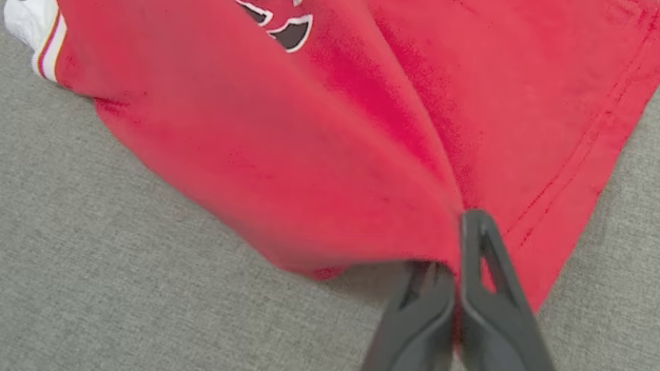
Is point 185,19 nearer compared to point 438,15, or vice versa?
point 185,19

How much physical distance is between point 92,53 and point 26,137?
0.221 feet

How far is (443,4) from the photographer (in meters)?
0.23

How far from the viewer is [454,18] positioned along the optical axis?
22.4 cm

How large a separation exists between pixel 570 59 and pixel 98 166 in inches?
8.62

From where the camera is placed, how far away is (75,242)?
0.24m

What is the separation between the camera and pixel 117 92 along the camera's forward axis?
24.2 cm

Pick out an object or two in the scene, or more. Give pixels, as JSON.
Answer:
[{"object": "garment", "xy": [325, 65]}]

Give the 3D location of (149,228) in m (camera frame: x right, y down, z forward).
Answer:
(-0.072, 0.017, 0.238)

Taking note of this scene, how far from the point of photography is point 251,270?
0.21 metres

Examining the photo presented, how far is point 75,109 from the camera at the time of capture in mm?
286

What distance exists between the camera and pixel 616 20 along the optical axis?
0.741 feet

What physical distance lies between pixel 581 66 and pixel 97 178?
22.2 cm

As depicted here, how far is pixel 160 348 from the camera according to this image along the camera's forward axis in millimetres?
211

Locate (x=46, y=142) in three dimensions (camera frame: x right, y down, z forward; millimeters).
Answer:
(-131, -21, 278)

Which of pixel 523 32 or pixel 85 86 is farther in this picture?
pixel 85 86

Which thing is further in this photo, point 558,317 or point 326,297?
point 326,297

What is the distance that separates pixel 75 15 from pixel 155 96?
6.5 centimetres
